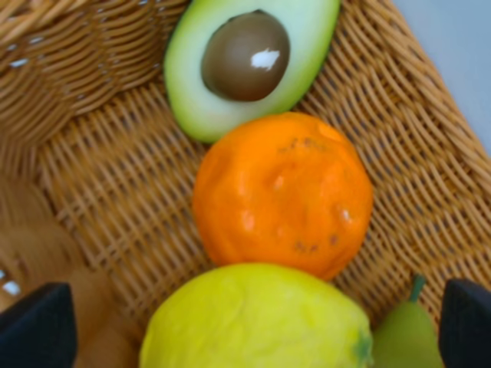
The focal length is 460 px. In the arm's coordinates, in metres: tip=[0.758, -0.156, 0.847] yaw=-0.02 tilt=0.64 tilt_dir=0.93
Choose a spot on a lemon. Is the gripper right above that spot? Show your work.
Lemon: pixel (257, 318)
Going straight down, the gripper lands at: (201, 287)
Offset right in the image ≈ 0.012 m
Offset up in the image ≈ -0.008 m
Image right, in the arm's axes = (cos(yaw), sin(yaw)) = (cos(-0.02), sin(-0.02)) = (1.000, -0.020)
Image up, in the arm's axes = (-sin(yaw), cos(yaw)) = (0.020, 1.000)
Move = offset right · image right + offset up · image up = 0.012 · (1.000, -0.020) + (-0.008) · (0.020, 1.000) = (0.012, -0.008) m
Goal = tip + move = (0.758, -0.156) + (0.012, -0.008) = (0.770, -0.164) m
Distance to move = √(0.012² + (-0.008)²) = 0.014 m
Lined up (within 0.02 m)? 0.014 < 0.02, so yes
